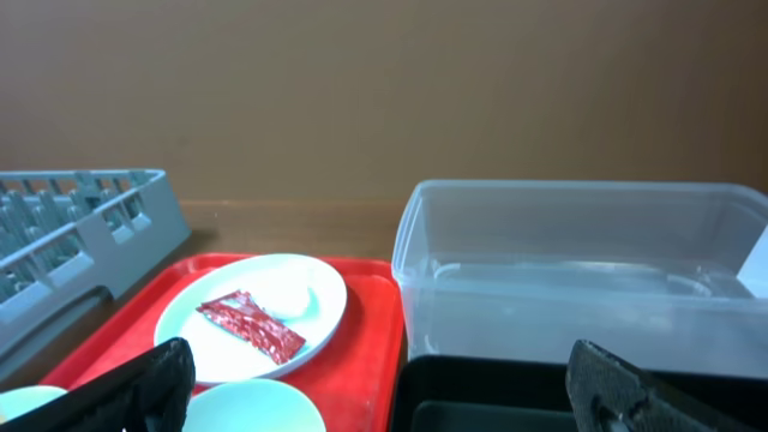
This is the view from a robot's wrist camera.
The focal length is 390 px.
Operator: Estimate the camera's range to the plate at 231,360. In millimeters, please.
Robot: about 346 mm
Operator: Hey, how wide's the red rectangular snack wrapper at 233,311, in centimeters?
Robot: about 3.2 cm
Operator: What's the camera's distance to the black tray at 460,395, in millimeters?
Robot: about 295 mm
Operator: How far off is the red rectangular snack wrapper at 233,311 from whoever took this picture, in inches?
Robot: about 15.3 in
